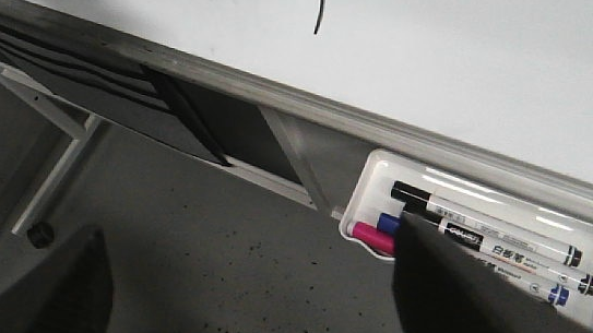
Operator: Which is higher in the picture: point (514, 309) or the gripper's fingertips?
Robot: the gripper's fingertips
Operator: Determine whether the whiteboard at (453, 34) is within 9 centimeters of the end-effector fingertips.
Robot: nope
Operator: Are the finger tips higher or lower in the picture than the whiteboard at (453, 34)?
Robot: lower
